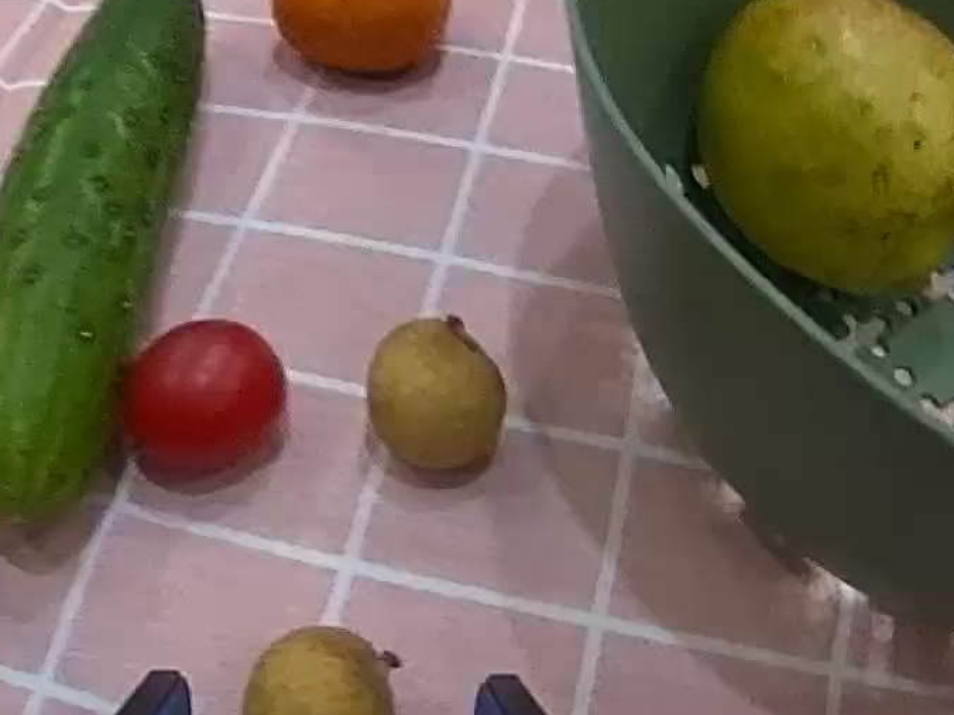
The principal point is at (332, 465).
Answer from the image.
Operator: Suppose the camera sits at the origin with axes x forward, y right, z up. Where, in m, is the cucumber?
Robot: 0.194, -0.051, 0.036
